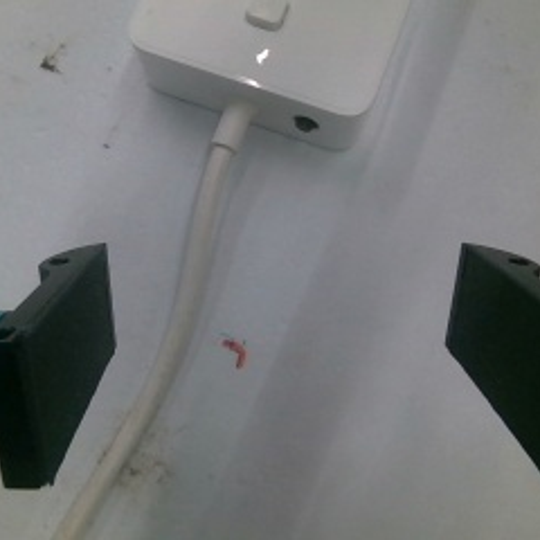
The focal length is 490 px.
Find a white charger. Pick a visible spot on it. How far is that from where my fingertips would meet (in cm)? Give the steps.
Where the fingertips would meet: at (280, 302), depth ≈ 11.4 cm
White charger: at (289, 57), depth ≈ 15.8 cm
Forward = object depth − fingertip depth = 15.8 − 11.4 = 4.4 cm
Right of the fingertips ≈ 0.7 cm
Down from the fingertips ≈ -7.7 cm
Total distance = √(forward² + right² + down²) = √(4.4² + 0.7² + (-7.7)²) = 8.9 cm
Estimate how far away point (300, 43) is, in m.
0.159
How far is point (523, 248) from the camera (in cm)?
17.4
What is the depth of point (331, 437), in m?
0.171
